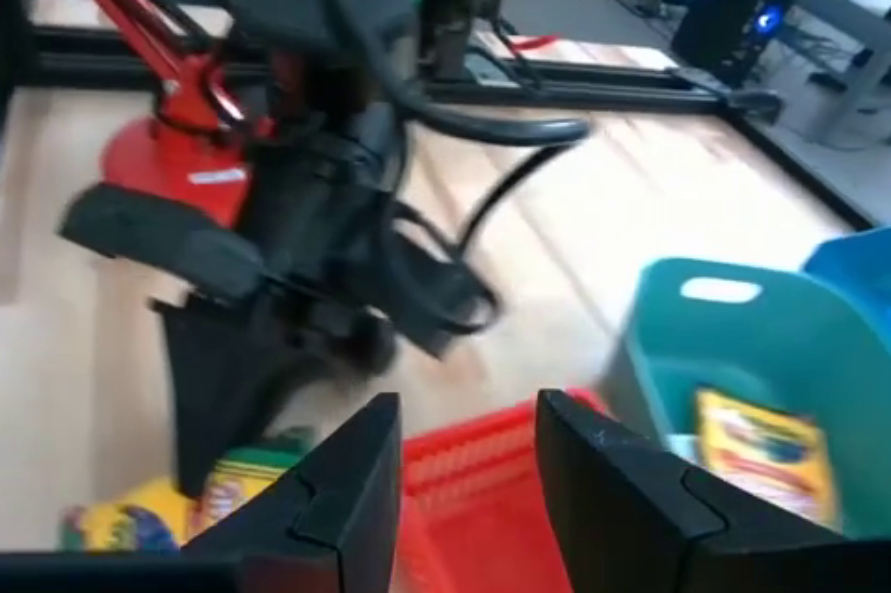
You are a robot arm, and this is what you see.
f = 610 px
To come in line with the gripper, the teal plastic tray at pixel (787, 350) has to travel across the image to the left.
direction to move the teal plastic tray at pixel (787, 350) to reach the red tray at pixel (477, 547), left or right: left
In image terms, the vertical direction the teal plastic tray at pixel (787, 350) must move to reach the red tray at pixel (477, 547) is down.
